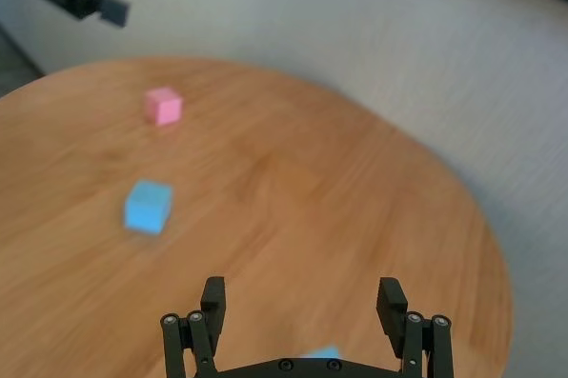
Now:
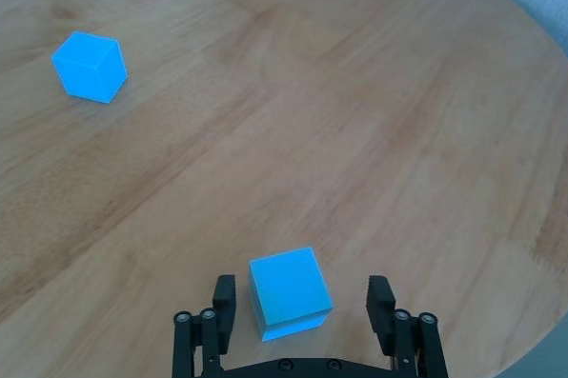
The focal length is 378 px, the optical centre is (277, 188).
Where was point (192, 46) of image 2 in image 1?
[214, 186]
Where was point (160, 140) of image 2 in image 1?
[203, 264]
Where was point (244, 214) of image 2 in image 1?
[274, 323]
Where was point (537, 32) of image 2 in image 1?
[450, 178]
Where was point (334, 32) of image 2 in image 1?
[314, 177]
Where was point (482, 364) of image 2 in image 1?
out of view
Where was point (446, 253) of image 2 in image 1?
hidden
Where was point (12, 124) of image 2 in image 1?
[86, 251]
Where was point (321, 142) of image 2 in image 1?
[318, 265]
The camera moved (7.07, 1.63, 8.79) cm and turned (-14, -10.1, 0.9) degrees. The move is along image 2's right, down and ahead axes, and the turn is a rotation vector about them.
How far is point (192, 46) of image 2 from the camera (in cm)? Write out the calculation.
Match in image 1: (214, 186)
Lens distortion: small
With the camera's turn undone = (214, 186) rotated by (14, 10.1, -0.9) degrees = (280, 93)
Parallax in x = 280 - 192 = 88 px
Pixels from centre = 280 - 277 = 3 px
Depth = (focal length × move right - pixels from centre × move ahead) / parallax = (378 × 7.07 - 3 × 8.79) / 88 = (2672.46 - 26.37) / 88 = 2646.09 / 88 = 30.1 cm
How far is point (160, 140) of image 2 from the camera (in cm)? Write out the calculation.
Match in image 1: (203, 264)
Lens distortion: small
With the camera's turn undone = (203, 264) rotated by (14, 10.1, -0.9) degrees = (272, 170)
Parallax in x = 272 - 160 = 112 px
Pixels from centre = 272 - 277 = -5 px
Depth = (focal length × move right - pixels from centre × move ahead) / parallax = (378 × 7.07 - (-5) × 8.79) / 112 = (2672.46 - (-43.95)) / 112 = 2716.41 / 112 = 24.3 cm
